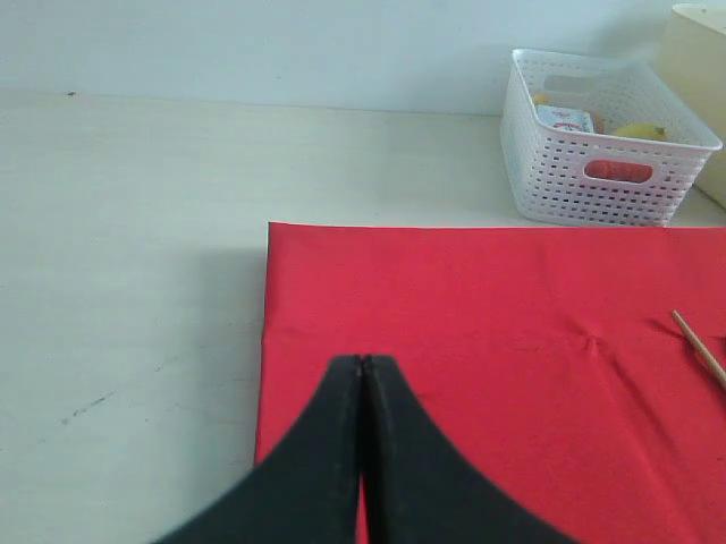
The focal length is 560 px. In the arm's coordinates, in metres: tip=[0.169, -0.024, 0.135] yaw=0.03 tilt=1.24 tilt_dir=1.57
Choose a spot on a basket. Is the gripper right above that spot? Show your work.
Basket: at (546, 159)
Going straight down, the gripper lands: below the image
Gap right in the image ≈ 0.161 m
Gap up in the image ≈ 0.324 m
Image right, in the arm's axes = (cos(yaw), sin(yaw)) = (cos(0.03), sin(0.03)) = (1.000, 0.030)
Image up, in the arm's axes = (-sin(yaw), cos(yaw)) = (-0.030, 1.000)
Move = gap right × image right + gap up × image up = 0.161 × (1.000, 0.030) + 0.324 × (-0.030, 1.000) = (0.151, 0.329) m
Target = tip + move = (0.169, -0.024) + (0.151, 0.329) = (0.320, 0.305) m
Length of the move = √(0.151² + 0.329²) = 0.362 m
Lined up (within 0.02 m)? 0.362 ≥ 0.02, so no
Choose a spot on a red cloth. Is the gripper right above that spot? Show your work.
Red cloth: at (535, 340)
Going straight down, the gripper lands: below the image
Gap right in the image ≈ 0.124 m
Gap up in the image ≈ 0.165 m
Image right, in the arm's axes = (cos(yaw), sin(yaw)) = (cos(0.03), sin(0.03)) = (1.000, 0.030)
Image up, in the arm's axes = (-sin(yaw), cos(yaw)) = (-0.030, 1.000)
Move = gap right × image right + gap up × image up = 0.124 × (1.000, 0.030) + 0.165 × (-0.030, 1.000) = (0.119, 0.169) m
Target = tip + move = (0.169, -0.024) + (0.119, 0.169) = (0.288, 0.145) m
Length of the move = √(0.119² + 0.169²) = 0.207 m
Lined up (within 0.02 m)? 0.207 ≥ 0.02, so no
